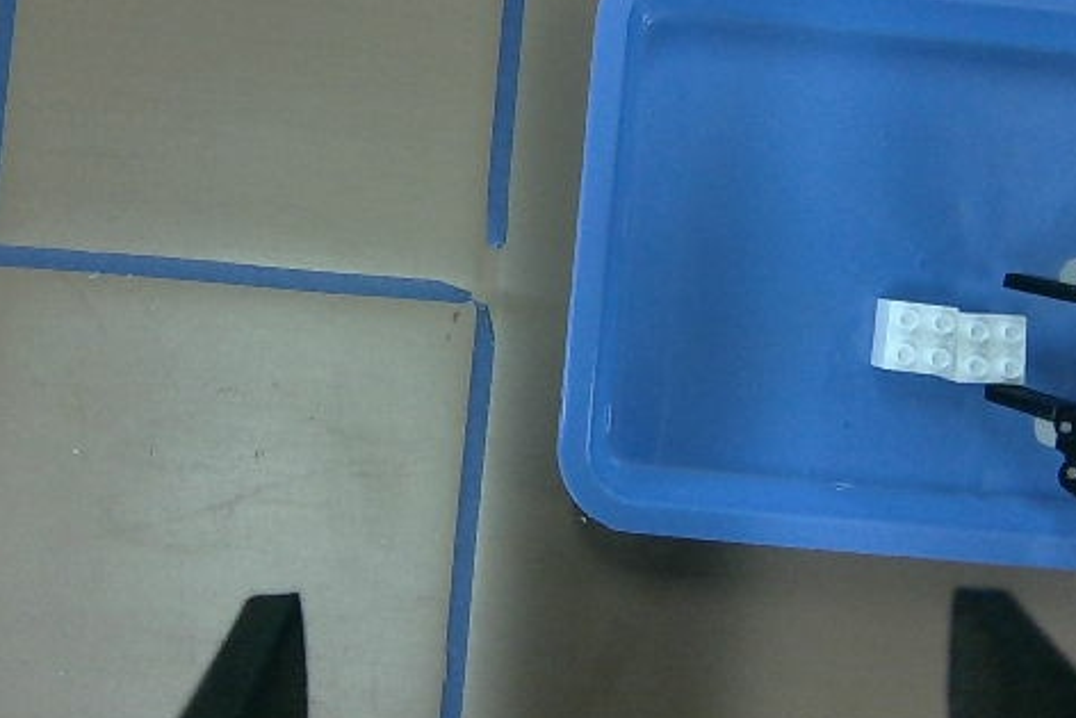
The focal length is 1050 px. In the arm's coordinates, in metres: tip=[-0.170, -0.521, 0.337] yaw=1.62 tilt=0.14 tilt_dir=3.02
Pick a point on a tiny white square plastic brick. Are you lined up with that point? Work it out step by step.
Tiny white square plastic brick: pixel (922, 338)
Where the gripper would land: (563, 372)
Offset right in the image ≈ 0.167 m
Offset up in the image ≈ 0.013 m
Image right, in the arm's axes = (cos(yaw), sin(yaw)) = (cos(1.62), sin(1.62)) = (-0.049, 0.999)
Image up, in the arm's axes = (-sin(yaw), cos(yaw)) = (-0.999, -0.049)
Move = offset right · image right + offset up · image up = 0.167 · (-0.049, 0.999) + 0.013 · (-0.999, -0.049) = (-0.021, 0.166) m
Goal = tip + move = (-0.170, -0.521) + (-0.021, 0.166) = (-0.191, -0.355) m
Length of the move = √((-0.021)² + 0.166²) = 0.167 m
Lined up (within 0.02 m)? 0.167 ≥ 0.02, so no
